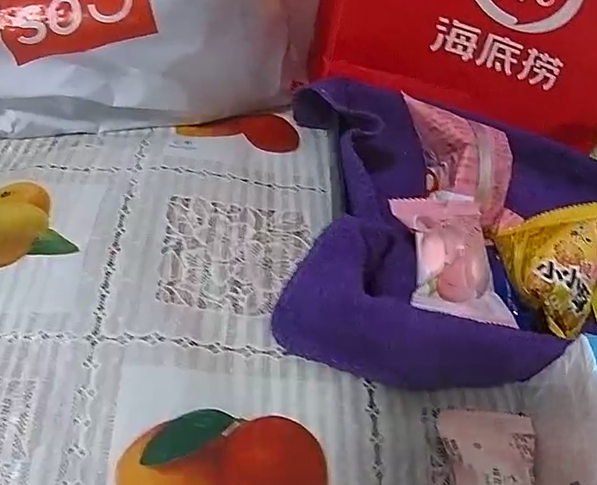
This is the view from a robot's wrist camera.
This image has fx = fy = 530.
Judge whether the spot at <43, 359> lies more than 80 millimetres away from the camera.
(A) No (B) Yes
(B) Yes

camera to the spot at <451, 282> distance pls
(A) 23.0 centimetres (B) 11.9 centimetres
(A) 23.0 centimetres

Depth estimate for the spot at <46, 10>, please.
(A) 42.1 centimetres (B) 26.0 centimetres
(B) 26.0 centimetres

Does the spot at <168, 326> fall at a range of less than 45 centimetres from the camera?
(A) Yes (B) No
(A) Yes

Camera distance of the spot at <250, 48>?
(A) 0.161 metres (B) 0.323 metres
(B) 0.323 metres

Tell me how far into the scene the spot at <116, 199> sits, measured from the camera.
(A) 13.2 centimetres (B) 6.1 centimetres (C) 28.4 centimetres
(C) 28.4 centimetres

